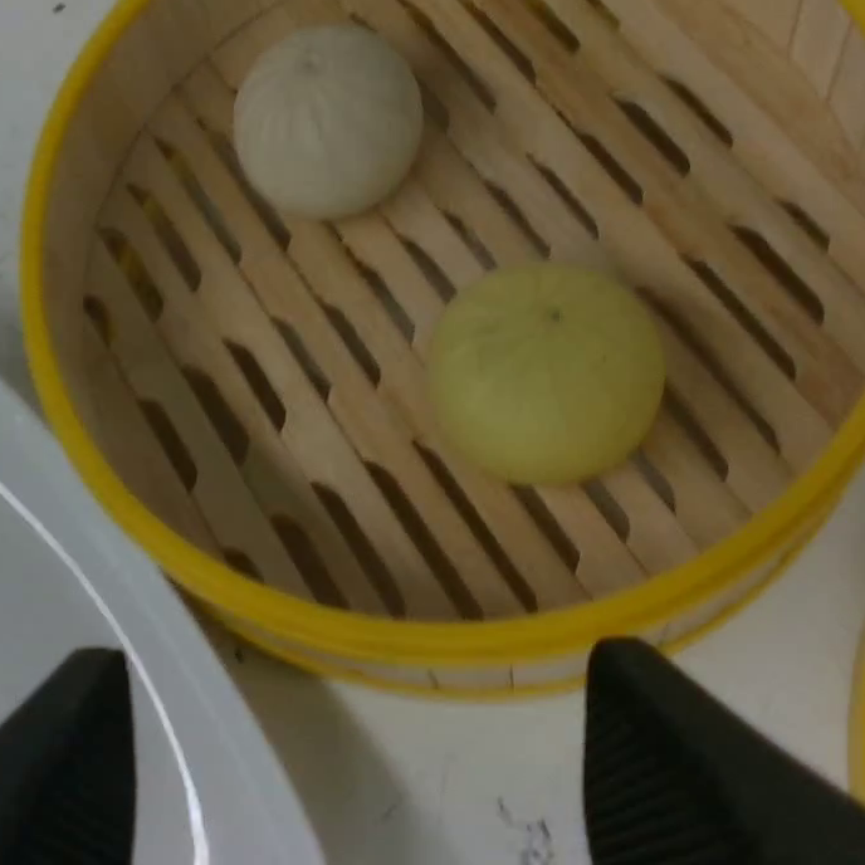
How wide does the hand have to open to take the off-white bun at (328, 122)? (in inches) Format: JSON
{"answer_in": 2.1}

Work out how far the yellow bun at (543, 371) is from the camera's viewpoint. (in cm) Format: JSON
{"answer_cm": 26.3}

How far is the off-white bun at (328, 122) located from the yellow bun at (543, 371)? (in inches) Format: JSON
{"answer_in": 3.6}

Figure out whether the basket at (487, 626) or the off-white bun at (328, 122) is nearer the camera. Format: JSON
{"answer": "basket"}

